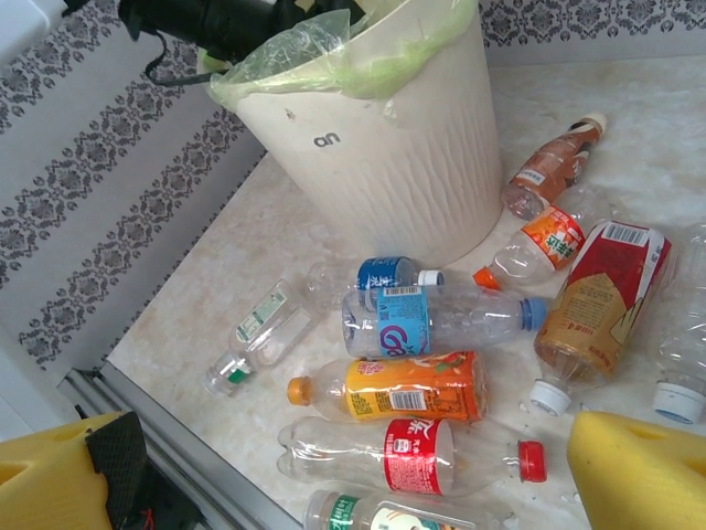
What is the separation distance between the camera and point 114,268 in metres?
0.752

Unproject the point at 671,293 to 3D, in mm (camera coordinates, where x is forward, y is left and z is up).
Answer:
(349, -259, -19)

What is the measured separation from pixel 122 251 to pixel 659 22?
0.862 metres

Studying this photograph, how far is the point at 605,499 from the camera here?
8.2 cm

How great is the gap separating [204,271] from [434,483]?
1.714ft

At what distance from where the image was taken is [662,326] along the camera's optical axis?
34.2 cm

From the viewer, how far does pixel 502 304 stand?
0.427 meters

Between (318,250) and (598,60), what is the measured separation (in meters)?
0.482

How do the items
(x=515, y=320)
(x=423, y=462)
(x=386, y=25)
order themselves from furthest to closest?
(x=515, y=320)
(x=423, y=462)
(x=386, y=25)

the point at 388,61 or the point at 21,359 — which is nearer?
the point at 388,61

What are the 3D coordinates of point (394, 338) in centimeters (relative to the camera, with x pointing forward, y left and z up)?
(41.2, -3.9, -6.5)

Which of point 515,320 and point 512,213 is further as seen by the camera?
point 512,213

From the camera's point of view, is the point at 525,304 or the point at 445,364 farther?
the point at 525,304

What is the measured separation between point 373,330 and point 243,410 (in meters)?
0.227

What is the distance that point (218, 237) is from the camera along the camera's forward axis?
2.517ft

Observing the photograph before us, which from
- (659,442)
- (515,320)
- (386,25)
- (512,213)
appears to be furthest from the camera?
(512,213)

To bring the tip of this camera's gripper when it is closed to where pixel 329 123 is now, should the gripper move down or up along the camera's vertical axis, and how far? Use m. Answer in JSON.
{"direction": "up", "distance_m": 0.152}

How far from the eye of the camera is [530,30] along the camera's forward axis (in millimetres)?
627

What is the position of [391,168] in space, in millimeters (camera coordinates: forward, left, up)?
(390, -34, 91)

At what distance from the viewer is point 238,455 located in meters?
0.500

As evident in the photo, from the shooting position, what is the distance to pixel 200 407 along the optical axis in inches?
22.22

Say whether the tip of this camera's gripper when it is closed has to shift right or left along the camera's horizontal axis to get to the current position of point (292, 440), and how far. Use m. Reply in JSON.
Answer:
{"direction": "left", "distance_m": 0.060}

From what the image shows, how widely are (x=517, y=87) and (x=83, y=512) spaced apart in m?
0.721

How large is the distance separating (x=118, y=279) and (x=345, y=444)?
0.562 metres

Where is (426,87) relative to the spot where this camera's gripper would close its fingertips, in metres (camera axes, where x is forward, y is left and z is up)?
(0.244, -0.056, 0.177)

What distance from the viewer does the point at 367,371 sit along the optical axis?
420mm

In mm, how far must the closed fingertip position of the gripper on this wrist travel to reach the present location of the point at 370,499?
319
